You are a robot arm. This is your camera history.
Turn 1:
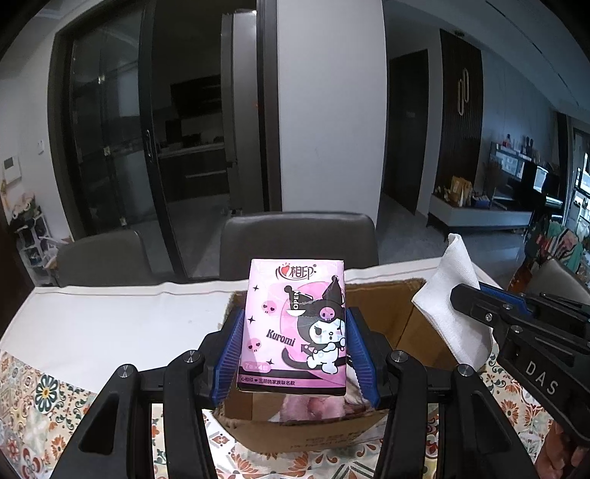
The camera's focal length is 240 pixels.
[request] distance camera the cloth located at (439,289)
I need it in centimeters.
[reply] 13.5
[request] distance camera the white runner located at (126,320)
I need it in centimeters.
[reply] 36.8
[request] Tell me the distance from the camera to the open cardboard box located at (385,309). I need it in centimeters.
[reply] 26.8
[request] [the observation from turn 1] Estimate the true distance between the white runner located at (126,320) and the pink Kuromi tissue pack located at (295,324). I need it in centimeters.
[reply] 45.3
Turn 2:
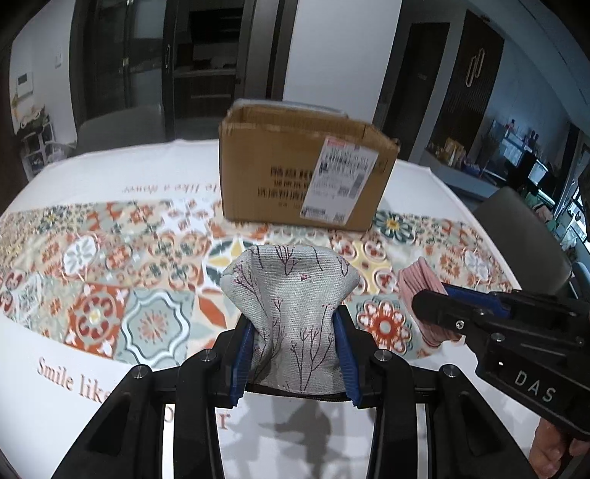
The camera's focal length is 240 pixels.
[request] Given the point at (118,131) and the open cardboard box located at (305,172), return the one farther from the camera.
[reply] point at (118,131)
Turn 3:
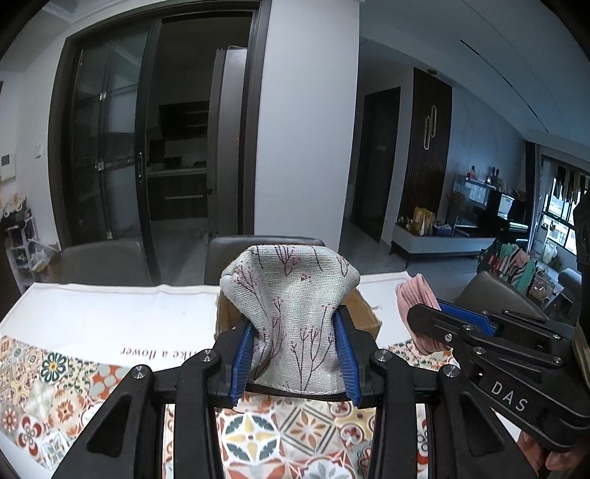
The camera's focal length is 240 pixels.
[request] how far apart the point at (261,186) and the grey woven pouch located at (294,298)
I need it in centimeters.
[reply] 129.8
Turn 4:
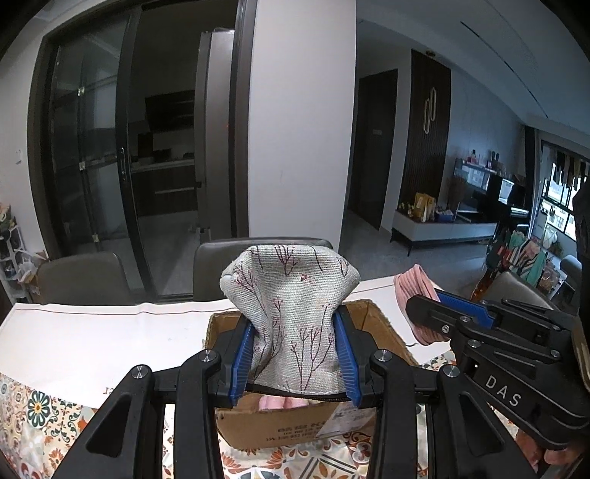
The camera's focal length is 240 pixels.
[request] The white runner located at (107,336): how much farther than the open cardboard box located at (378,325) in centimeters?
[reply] 6.2
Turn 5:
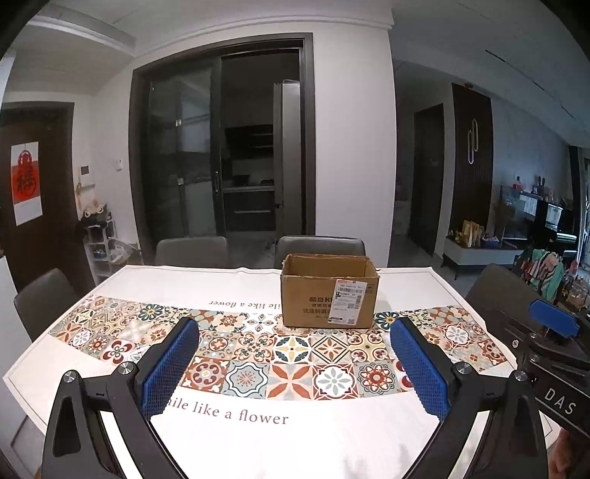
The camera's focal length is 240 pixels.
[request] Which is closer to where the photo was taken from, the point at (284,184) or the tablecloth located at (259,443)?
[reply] tablecloth located at (259,443)
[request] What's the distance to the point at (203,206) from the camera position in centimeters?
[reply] 179.7
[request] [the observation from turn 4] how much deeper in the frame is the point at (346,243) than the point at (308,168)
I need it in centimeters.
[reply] 122.9
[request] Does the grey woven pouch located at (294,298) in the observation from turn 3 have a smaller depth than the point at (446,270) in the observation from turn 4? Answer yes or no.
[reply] yes
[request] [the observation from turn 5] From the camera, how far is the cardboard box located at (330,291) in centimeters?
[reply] 52.8
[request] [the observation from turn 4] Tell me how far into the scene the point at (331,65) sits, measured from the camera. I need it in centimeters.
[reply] 101.9
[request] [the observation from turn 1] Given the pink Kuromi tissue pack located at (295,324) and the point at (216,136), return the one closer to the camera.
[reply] pink Kuromi tissue pack located at (295,324)
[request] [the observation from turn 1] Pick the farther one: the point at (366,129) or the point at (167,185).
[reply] point at (167,185)
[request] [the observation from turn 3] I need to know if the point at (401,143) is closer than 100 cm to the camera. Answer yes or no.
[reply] no
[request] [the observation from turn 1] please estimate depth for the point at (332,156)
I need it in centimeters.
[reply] 117.6
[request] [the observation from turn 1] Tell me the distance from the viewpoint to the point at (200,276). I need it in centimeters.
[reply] 163.4
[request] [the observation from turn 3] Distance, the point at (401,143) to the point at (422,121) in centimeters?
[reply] 38.4
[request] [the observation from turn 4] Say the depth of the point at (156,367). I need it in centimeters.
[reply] 32.7
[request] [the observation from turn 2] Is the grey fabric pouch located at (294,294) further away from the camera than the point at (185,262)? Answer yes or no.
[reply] no
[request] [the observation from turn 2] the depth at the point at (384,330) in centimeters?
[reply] 25.0
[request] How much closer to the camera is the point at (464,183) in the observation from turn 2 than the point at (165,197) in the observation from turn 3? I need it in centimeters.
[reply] 87.8
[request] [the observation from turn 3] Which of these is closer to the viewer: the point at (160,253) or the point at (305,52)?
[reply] point at (305,52)
